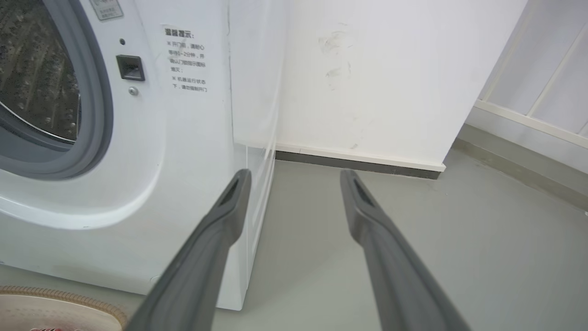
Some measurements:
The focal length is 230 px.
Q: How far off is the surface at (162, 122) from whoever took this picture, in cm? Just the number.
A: 22.6
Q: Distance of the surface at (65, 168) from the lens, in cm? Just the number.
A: 29.3
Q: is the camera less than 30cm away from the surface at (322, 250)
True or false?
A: False
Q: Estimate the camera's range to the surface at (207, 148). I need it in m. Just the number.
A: 0.233
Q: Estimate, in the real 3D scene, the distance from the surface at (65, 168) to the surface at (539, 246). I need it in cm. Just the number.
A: 121.2
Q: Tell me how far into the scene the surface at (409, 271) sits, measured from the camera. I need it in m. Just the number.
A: 0.064
